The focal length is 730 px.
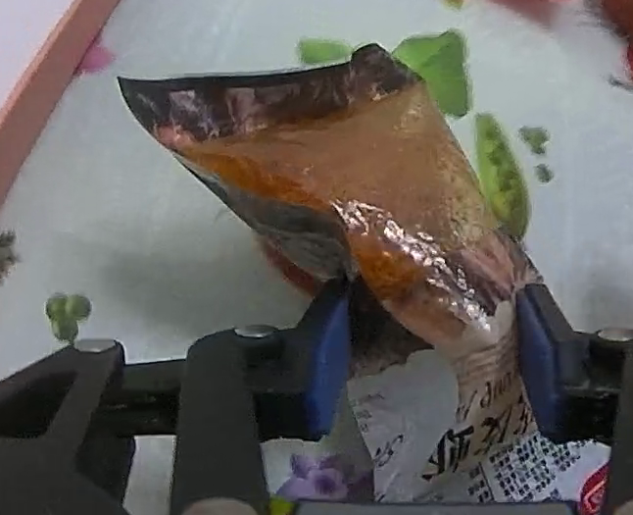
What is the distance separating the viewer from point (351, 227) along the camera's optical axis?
0.145 meters

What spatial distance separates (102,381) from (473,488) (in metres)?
0.092

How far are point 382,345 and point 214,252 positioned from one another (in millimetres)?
78

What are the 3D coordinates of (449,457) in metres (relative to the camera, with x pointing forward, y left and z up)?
(0.152, -0.027, -0.043)

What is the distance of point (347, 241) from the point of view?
0.475 feet

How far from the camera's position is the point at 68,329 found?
194 millimetres

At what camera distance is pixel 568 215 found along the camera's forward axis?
0.255m

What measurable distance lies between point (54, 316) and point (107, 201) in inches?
1.57

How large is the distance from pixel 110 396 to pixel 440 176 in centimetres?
9.3

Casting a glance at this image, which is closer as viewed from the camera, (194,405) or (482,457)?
(194,405)

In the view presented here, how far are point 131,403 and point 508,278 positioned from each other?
0.084 m

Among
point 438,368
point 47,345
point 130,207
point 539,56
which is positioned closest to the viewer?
point 438,368

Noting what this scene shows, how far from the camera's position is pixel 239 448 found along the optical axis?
0.259 ft

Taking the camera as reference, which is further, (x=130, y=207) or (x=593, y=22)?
(x=593, y=22)

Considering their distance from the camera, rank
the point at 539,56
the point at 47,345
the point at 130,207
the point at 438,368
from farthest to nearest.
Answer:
the point at 539,56
the point at 130,207
the point at 47,345
the point at 438,368

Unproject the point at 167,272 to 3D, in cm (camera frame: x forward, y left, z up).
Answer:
(20.9, 4.3, -0.5)

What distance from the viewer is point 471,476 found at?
0.152m

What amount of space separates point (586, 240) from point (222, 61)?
0.144 meters

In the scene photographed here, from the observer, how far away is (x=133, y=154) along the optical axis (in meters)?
0.224

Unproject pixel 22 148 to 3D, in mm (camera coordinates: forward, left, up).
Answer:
(205, 88, 29)

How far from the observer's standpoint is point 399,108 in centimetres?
16.7

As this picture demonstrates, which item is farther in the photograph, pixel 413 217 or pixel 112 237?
pixel 112 237

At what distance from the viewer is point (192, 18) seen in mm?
256
